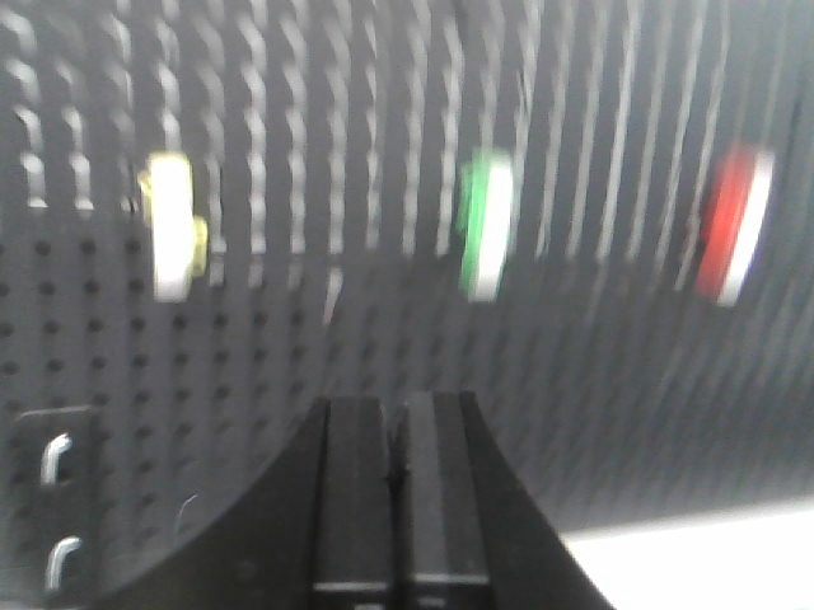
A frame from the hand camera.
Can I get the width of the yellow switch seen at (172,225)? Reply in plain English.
The width across the yellow switch seen at (172,225) works out to 21 mm.
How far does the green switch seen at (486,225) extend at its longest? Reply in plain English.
Lengthwise, the green switch seen at (486,225) comes in at around 75 mm.
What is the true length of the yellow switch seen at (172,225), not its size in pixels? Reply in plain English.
Measured end to end, the yellow switch seen at (172,225) is approximately 60 mm.
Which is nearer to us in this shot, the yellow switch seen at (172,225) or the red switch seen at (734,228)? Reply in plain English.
Out of the yellow switch seen at (172,225) and the red switch seen at (734,228), closest to the camera is the yellow switch.
